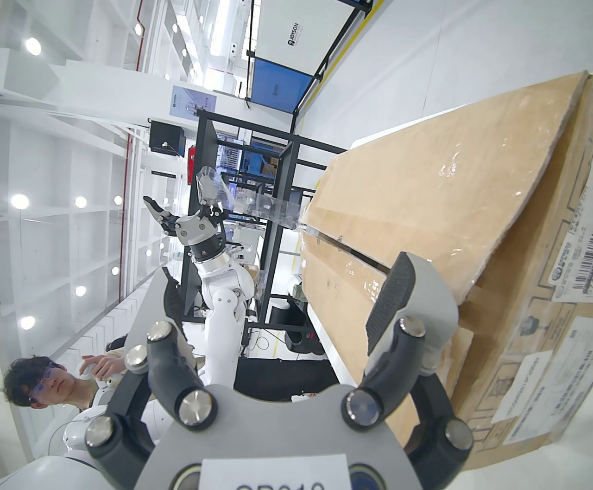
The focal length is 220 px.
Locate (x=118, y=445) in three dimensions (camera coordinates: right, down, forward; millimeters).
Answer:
(-46, 54, 60)

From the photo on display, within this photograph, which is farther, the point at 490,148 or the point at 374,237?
the point at 374,237

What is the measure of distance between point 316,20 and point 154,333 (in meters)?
3.250

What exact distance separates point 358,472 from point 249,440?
28 millimetres

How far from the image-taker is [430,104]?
3.685 ft

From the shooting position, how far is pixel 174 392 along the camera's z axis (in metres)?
0.062

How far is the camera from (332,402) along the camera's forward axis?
6.0cm

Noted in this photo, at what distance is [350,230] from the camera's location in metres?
0.228

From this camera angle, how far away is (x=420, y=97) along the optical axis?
120.1cm

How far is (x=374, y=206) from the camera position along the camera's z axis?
0.201 m

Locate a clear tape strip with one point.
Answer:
(274, 209)

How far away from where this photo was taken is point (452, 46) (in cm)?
99.3

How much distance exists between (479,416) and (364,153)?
24.9cm

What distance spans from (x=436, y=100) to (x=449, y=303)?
148.5cm

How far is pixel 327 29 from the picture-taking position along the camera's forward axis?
224.2 cm

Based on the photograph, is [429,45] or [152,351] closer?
[152,351]

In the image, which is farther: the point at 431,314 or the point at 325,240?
the point at 325,240

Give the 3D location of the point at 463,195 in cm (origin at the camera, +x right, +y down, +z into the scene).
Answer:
(9.8, -3.1, 11.8)
